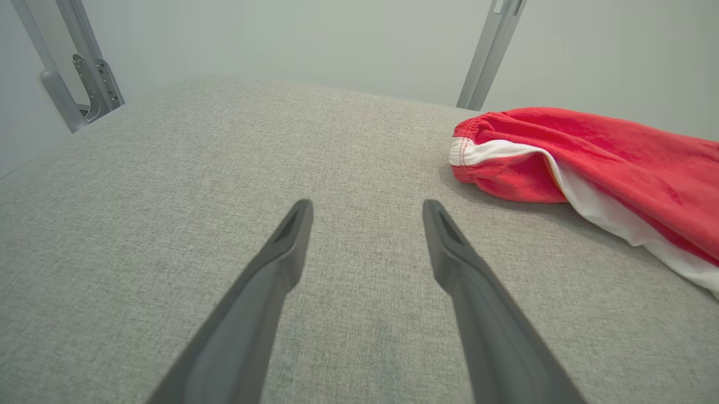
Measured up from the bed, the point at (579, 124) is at 0.053 m.
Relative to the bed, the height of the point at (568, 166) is 0.045 m.
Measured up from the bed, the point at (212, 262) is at 0.000 m.
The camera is 0.158 m above the bed.
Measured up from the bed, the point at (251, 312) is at 0.091 m.
